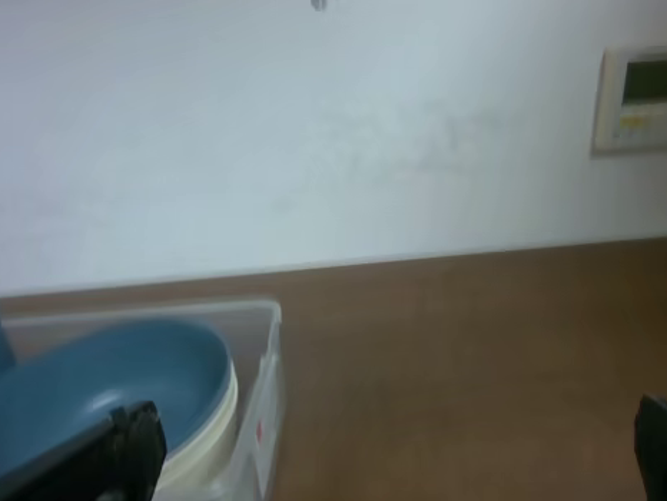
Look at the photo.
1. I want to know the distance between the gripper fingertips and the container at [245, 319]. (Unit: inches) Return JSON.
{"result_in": 12.2}
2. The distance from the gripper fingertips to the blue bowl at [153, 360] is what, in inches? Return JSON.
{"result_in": 13.8}
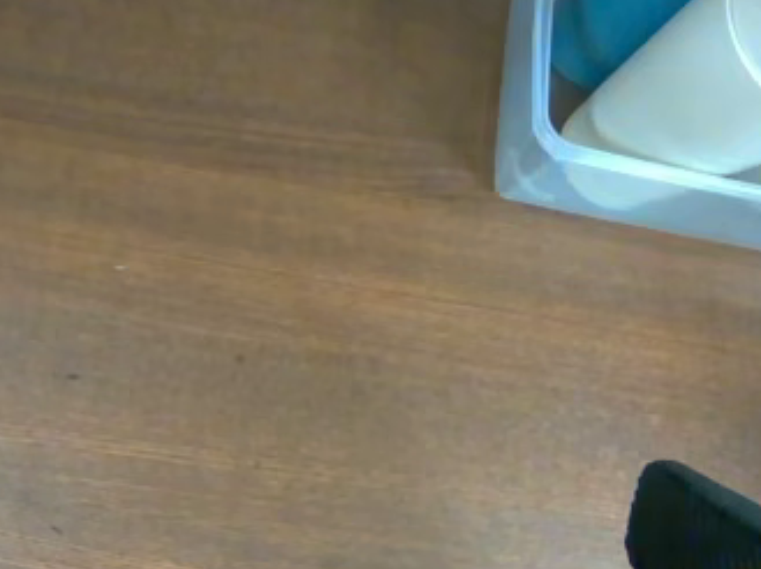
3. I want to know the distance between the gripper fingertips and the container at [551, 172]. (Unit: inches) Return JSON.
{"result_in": 13.2}
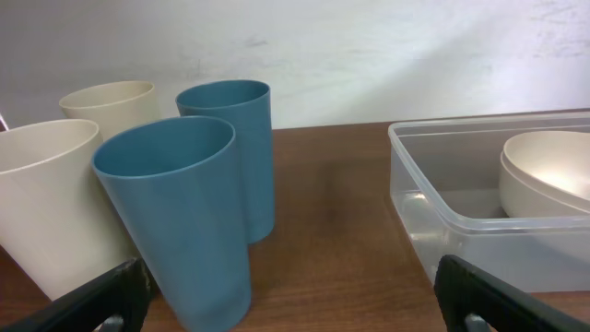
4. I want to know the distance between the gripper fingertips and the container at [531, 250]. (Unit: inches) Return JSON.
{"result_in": 9.1}
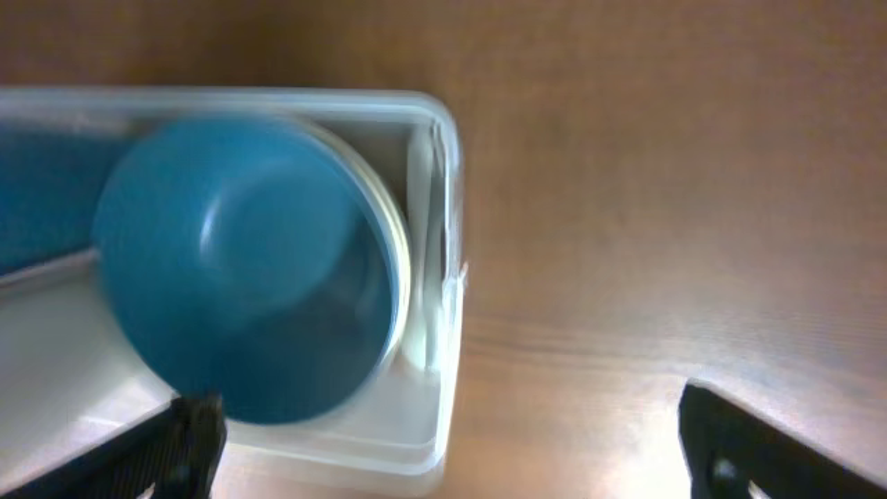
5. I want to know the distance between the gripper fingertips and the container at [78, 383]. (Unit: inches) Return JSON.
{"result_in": 9.1}
